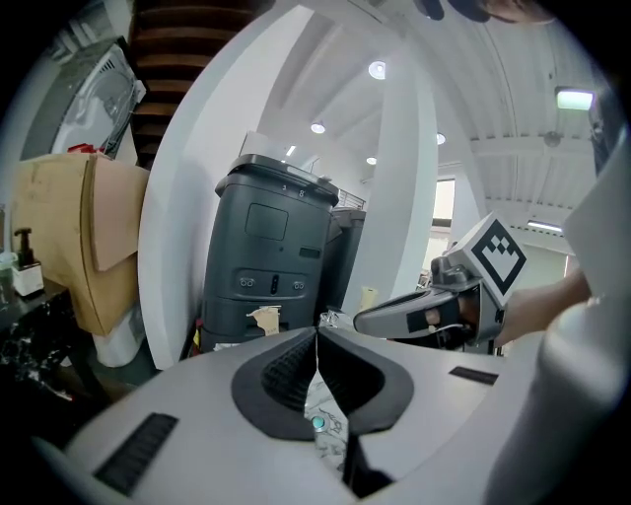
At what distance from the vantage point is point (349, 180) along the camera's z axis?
5.84 m

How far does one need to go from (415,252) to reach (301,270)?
1.630 ft

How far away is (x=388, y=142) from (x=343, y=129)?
574.0 centimetres

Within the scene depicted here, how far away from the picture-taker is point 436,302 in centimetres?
11.3

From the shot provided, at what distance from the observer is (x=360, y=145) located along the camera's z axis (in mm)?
5081

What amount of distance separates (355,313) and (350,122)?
6161 millimetres

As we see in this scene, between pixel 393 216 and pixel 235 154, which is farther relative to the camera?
pixel 235 154

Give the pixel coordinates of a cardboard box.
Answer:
(70, 237)

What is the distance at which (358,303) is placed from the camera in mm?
647

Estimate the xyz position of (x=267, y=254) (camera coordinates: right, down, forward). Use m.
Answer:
(-0.190, 0.006, 0.584)

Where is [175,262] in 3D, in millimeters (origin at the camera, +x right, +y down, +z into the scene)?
(-537, 36, 453)

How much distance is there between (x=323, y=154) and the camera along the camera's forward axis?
510.4 centimetres

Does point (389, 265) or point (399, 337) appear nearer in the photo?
point (399, 337)

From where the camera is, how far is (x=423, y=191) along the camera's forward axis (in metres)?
0.50

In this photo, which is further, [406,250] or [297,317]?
[297,317]

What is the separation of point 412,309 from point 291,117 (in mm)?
6337

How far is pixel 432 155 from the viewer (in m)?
0.51

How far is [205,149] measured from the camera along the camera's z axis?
1.546ft
